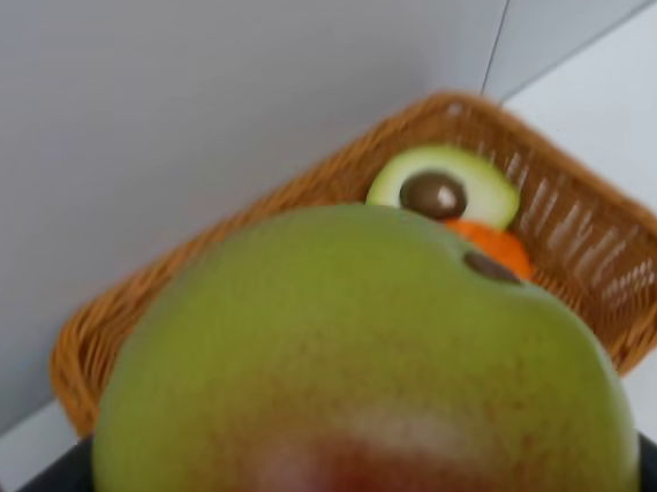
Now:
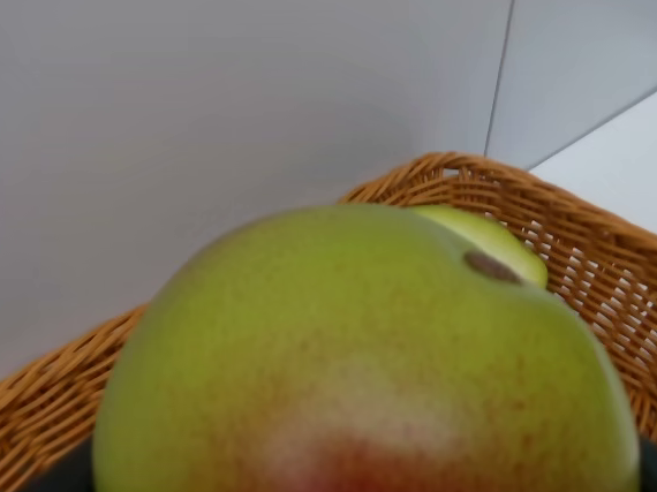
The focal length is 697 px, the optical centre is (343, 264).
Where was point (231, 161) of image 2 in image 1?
[293, 114]
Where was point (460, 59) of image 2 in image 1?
[469, 20]
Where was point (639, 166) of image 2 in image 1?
[608, 95]
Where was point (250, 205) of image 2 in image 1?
[303, 142]
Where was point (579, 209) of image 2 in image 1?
[549, 152]
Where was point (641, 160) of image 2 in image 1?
[611, 89]
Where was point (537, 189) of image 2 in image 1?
[522, 134]
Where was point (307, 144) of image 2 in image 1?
[348, 96]
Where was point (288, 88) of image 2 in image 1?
[339, 59]
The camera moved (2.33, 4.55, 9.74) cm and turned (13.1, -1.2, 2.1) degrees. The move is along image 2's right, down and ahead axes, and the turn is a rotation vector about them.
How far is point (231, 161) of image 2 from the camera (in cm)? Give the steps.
In image 1: (293, 114)
Lens distortion: small
With the camera's turn undone = (293, 114) rotated by (-13.1, 1.2, -2.1) degrees = (306, 277)
Disparity in y = 277 - 161 = 116 px
Pixels from centre = 277 - 264 = 13 px
Depth = (focal length * move down - pixels from centre * move ahead) / disparity = (697 * 4.55 - 13 * 9.74) / 116 = (3171.35 - 126.62) / 116 = 3044.73 / 116 = 26.2 cm
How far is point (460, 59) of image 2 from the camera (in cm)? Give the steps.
In image 1: (469, 20)
Lens distortion: small
With the camera's turn undone = (469, 20) rotated by (-13.1, 1.2, -2.1) degrees = (472, 183)
Disparity in y = 183 - 59 = 124 px
Pixels from centre = 183 - 264 = -81 px
Depth = (focal length * move down - pixels from centre * move ahead) / disparity = (697 * 4.55 - (-81) * 9.74) / 124 = (3171.35 - (-788.94)) / 124 = 3960.29 / 124 = 31.9 cm
